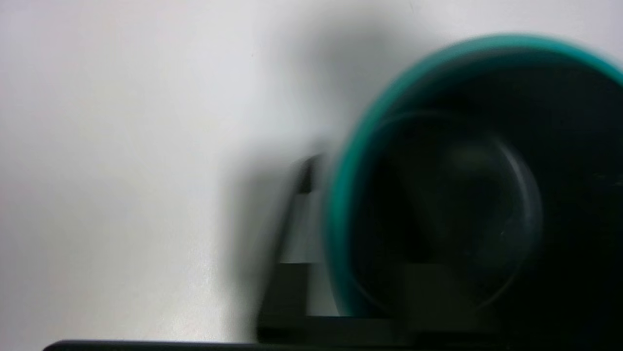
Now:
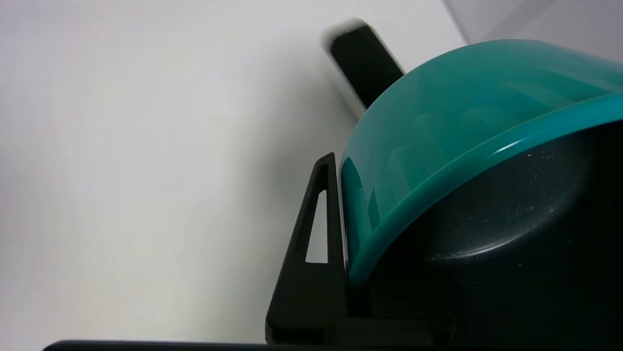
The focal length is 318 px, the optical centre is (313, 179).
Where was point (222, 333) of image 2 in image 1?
out of view
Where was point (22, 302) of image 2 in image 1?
out of view
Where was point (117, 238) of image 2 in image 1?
out of view
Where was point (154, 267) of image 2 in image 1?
out of view
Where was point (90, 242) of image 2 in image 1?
out of view
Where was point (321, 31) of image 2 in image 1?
out of view
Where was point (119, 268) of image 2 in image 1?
out of view
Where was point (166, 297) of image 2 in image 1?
out of view
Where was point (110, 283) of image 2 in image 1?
out of view
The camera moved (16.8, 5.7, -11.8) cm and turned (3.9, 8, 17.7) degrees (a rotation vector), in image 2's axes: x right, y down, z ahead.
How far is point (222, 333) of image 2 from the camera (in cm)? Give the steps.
Match in image 1: out of view, so can't triangulate
Depth by eye: about 26.3 cm
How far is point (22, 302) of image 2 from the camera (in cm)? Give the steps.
Match in image 1: out of view, so can't triangulate
Depth by eye: about 23.5 cm
